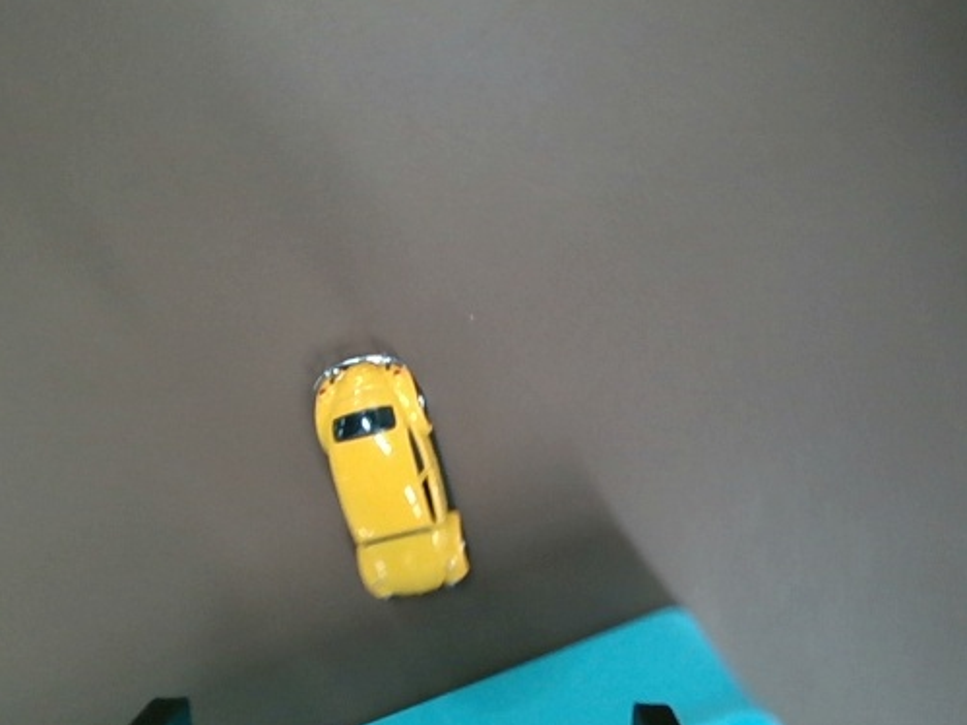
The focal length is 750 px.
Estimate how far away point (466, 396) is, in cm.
33.1
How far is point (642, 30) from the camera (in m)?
0.290
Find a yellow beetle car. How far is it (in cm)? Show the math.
Pixel: (392, 479)
Endpoints: (352, 357), (425, 594)
Apparent size = √((425 − 352)² + (594 − 357)²) = 248 px
Actual size ≈ 11.0 cm
Depth = focal length × actual size / apparent size = 750 × 11.0 / 248 = 33.3 cm
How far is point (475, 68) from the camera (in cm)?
29.5
